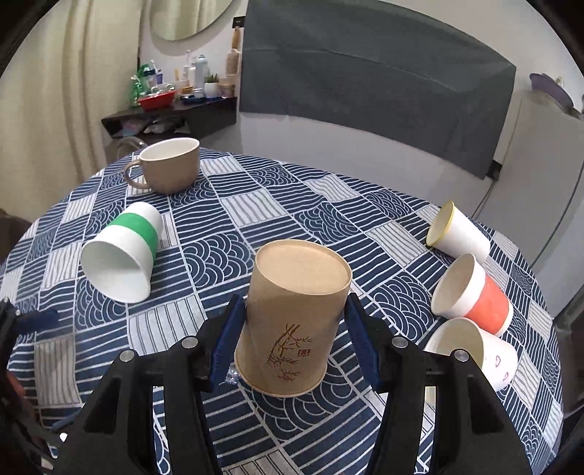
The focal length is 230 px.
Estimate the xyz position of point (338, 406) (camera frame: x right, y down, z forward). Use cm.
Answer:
(3.6, 12.2, 13.4)

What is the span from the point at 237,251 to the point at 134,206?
4.96 inches

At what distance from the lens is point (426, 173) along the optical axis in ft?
2.641

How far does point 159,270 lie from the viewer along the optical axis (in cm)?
20.7

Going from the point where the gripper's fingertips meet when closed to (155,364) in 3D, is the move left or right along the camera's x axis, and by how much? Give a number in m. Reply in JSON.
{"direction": "left", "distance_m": 0.053}

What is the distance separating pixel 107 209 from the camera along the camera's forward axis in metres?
0.263

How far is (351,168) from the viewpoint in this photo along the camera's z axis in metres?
0.905

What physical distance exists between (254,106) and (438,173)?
85.5 centimetres

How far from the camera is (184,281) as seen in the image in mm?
203

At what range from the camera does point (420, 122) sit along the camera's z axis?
2.241 ft

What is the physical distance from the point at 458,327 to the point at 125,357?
212 millimetres

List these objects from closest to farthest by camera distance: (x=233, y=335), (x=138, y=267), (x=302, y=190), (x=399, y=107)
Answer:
(x=233, y=335) < (x=138, y=267) < (x=302, y=190) < (x=399, y=107)

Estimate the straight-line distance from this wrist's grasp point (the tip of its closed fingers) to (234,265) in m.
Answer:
0.114

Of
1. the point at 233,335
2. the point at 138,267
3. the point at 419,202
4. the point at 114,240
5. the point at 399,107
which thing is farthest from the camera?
the point at 399,107

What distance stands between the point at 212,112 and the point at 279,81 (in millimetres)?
300

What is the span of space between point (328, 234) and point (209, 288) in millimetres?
156

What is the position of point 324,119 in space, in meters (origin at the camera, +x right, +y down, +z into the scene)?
(0.138, -0.503, 0.805)

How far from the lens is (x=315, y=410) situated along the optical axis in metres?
0.131

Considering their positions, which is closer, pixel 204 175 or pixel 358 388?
pixel 358 388

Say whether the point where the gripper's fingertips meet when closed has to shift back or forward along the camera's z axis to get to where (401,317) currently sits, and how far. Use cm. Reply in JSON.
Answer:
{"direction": "forward", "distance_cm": 6.9}

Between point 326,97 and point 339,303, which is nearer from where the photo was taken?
point 339,303

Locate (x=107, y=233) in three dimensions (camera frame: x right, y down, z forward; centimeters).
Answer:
(-15.1, -0.8, 14.0)

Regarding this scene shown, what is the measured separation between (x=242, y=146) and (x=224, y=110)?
208 mm

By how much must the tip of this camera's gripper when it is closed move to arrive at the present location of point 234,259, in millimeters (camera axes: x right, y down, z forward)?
(-60, -20, 103)

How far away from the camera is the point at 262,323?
10.5 centimetres

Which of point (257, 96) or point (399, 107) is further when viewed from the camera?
point (257, 96)

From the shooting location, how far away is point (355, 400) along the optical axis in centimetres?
13.8
